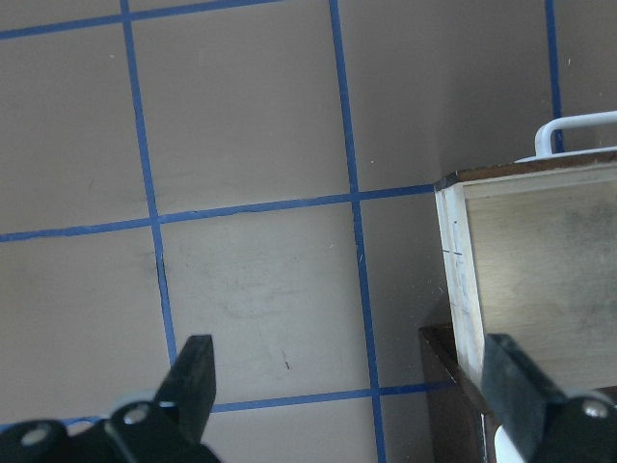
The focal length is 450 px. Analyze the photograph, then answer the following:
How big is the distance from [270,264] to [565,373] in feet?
1.045

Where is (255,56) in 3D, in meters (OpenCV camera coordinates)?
(-0.069, -0.199, 0.515)

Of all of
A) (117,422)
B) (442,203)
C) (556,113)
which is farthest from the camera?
(556,113)

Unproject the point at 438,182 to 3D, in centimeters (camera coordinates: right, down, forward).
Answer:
(10.8, -4.2, 40.0)

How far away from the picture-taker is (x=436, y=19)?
1.666 feet

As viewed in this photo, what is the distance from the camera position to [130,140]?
52.5 cm

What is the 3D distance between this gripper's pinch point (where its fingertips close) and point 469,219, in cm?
28.2

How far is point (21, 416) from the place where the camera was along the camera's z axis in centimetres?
55.2

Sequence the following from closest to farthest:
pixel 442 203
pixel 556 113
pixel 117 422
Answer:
pixel 117 422 < pixel 442 203 < pixel 556 113

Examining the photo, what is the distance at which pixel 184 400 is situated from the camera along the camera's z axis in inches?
4.47

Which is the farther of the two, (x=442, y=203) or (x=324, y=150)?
(x=324, y=150)

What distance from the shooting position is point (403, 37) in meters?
0.510

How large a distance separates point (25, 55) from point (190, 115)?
0.204m

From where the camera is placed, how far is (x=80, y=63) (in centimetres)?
52.0

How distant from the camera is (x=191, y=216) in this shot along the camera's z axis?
20.84 inches

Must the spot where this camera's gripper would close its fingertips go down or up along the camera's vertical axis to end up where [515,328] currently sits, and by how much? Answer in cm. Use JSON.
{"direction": "down", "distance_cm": 5.0}

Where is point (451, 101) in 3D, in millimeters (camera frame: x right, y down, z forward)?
(155, -147, 514)

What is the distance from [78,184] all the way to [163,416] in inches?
19.84

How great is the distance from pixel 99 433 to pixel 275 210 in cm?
43.6

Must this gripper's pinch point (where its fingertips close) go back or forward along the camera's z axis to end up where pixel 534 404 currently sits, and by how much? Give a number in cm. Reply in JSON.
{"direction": "back", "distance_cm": 5.1}

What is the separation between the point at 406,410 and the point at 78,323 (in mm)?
408

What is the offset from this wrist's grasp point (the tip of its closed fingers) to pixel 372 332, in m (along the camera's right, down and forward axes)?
(0.056, 0.082, 0.375)

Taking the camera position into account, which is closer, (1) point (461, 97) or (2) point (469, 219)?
(2) point (469, 219)

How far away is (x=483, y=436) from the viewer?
32.6 centimetres

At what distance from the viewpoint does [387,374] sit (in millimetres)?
537

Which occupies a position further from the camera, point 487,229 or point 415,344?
point 415,344

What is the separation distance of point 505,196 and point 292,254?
0.792ft
